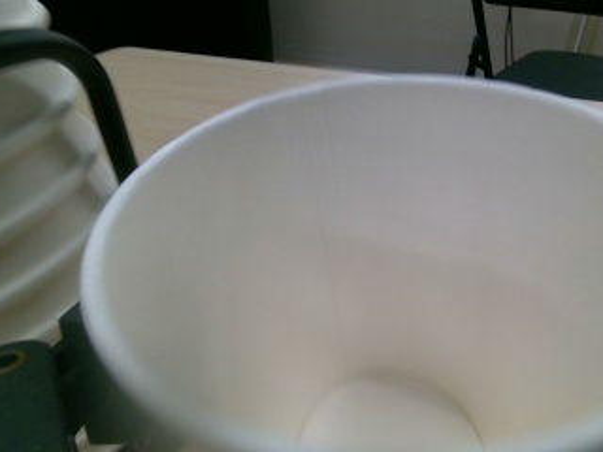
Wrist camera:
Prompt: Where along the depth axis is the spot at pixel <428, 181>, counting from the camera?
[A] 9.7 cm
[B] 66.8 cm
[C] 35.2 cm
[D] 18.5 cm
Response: A

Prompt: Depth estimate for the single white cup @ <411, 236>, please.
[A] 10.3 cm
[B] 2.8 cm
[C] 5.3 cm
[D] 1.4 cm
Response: A

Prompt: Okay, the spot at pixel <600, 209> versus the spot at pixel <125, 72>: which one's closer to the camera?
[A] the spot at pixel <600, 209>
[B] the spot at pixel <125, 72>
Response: A

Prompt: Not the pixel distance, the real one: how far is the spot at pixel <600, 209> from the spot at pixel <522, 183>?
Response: 1.7 cm

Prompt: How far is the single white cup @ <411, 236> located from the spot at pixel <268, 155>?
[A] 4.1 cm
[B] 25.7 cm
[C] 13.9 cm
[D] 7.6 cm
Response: A

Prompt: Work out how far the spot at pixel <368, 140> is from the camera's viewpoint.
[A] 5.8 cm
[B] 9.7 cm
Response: B

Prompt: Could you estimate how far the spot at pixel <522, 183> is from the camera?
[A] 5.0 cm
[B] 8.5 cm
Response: B

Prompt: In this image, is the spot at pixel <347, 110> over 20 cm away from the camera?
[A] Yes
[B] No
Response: B

